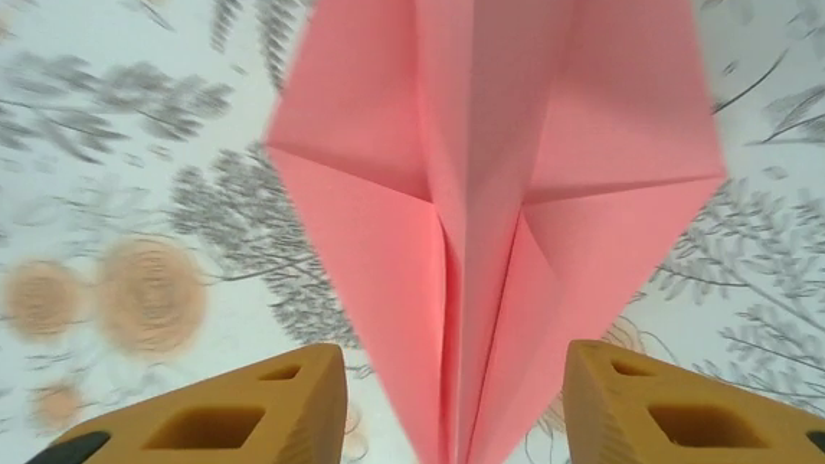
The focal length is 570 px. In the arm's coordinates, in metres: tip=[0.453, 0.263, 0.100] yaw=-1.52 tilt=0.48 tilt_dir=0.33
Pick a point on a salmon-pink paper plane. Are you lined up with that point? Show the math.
Salmon-pink paper plane: at (494, 147)
Going straight down, the gripper lands at: (488, 288)
Gap right in the picture ≈ 0.003 m
Gap up in the picture ≈ 0.039 m
Picture right, in the arm's axes = (cos(yaw), sin(yaw)) = (cos(-1.52), sin(-1.52)) = (0.051, -0.999)
Picture up, in the arm's axes = (-sin(yaw), cos(yaw)) = (0.999, 0.051)
Move = gap right * picture right + gap up * picture up = 0.003 * (0.051, -0.999) + 0.039 * (0.999, 0.051) = (0.039, -0.001) m
Target = tip + move = (0.453, 0.263) + (0.039, -0.001) = (0.492, 0.262) m
Length of the move = sqrt(0.039^2 + (-0.001)^2) = 0.039 m
Lined up (within 0.02 m)? 0.039 >= 0.02, so no
